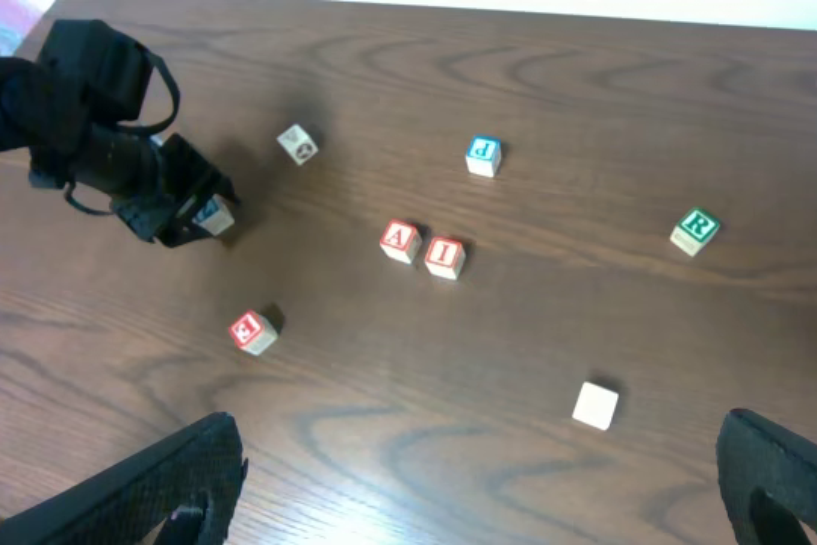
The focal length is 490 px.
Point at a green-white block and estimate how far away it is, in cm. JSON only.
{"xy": [696, 227], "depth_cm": 46.8}
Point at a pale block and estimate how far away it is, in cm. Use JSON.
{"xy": [595, 400], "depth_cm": 41.9}
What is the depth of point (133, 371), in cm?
52.7
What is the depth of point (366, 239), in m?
0.550
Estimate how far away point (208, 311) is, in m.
0.543
